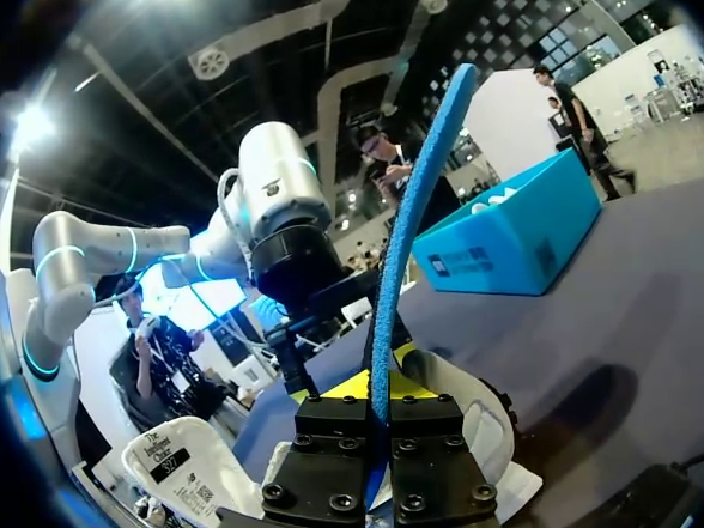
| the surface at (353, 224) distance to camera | 745.9 cm. |
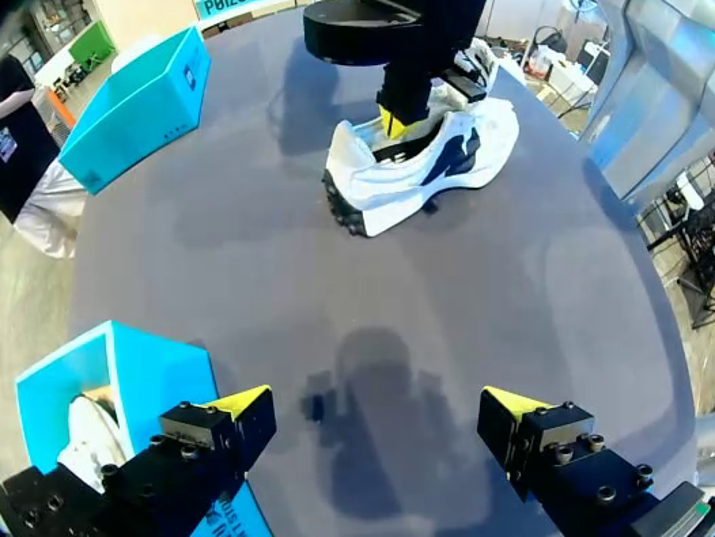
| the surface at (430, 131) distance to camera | 30.9 cm. |
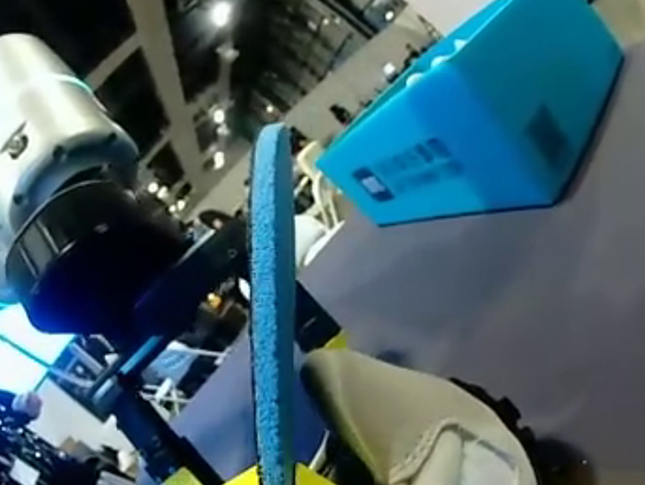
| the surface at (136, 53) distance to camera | 542.0 cm. |
